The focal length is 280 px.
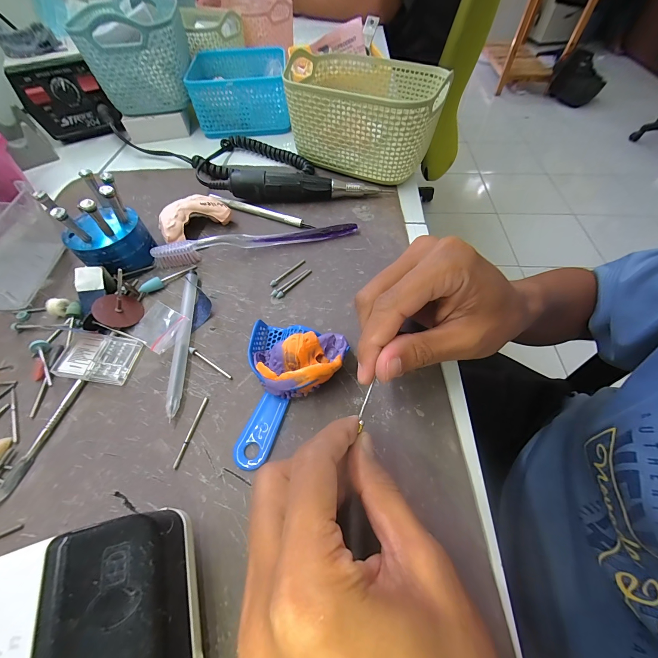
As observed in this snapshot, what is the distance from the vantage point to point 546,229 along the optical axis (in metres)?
1.55

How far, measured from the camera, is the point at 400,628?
0.08m

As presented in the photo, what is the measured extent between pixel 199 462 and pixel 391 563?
12.1cm

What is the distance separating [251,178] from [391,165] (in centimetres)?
14.9

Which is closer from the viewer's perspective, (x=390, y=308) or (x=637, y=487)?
(x=390, y=308)

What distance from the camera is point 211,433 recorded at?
0.18 metres

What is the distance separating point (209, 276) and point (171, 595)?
0.21 m

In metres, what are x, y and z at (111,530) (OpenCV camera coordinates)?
(-0.080, 0.074, 0.104)

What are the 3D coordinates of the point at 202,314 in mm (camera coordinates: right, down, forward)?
(-102, -11, 229)

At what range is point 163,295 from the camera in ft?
0.80

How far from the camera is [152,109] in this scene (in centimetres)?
37.1

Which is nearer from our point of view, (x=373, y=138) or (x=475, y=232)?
(x=373, y=138)

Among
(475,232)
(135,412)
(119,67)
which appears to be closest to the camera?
(135,412)

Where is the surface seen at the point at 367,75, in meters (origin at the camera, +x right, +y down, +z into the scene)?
(0.047, -0.306, 0.343)

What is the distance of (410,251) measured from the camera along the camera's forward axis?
171 mm

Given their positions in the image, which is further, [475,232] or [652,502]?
[475,232]

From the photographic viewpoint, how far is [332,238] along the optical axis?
0.28 metres

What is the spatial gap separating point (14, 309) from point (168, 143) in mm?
306

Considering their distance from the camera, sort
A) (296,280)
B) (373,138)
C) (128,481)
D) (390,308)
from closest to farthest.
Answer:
1. (390,308)
2. (128,481)
3. (296,280)
4. (373,138)

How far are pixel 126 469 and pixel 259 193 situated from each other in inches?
10.40

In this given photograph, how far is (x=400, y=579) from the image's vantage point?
0.10 meters

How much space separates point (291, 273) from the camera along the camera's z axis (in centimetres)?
25.4

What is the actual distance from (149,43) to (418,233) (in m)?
0.37
